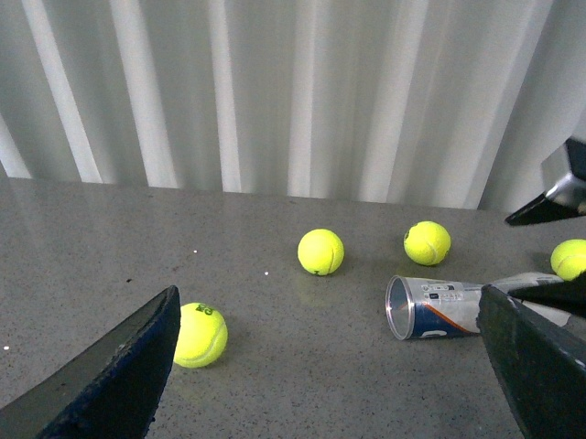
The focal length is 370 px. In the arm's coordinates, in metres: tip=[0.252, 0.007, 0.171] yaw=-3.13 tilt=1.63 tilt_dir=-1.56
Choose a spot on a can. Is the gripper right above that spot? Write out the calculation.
Can: pixel (439, 306)
Where the gripper would land: below the image
Error right in the image ≈ 0.159 m
Error up in the image ≈ 0.234 m
Image right, in the arm's axes = (cos(yaw), sin(yaw)) = (cos(-3.13), sin(-3.13)) = (-1.000, -0.012)
Image up, in the arm's axes = (-sin(yaw), cos(yaw)) = (0.012, -1.000)
Move = error right × image right + error up × image up = 0.159 × (-1.000, -0.012) + 0.234 × (0.012, -1.000) = (-0.156, -0.236) m
New position = tip + move = (0.252, 0.007) + (-0.156, -0.236) = (0.096, -0.229) m
Length of the move = √((-0.156)² + (-0.236)²) = 0.283 m
Lined up (within 0.02 m)? 0.283 ≥ 0.02, so no
